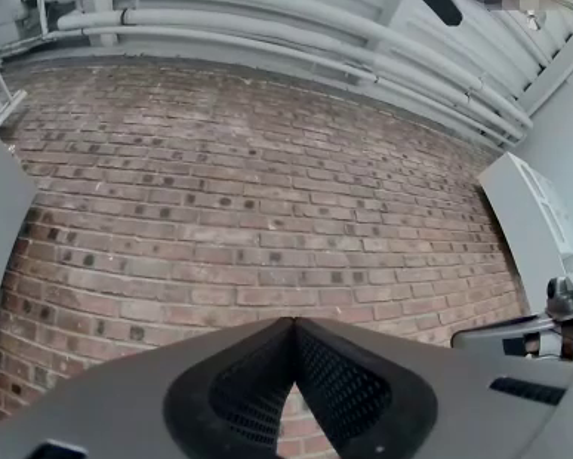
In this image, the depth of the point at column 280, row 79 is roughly 1.164 m.
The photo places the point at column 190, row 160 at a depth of 0.763 m.
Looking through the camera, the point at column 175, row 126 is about 0.815 m away.
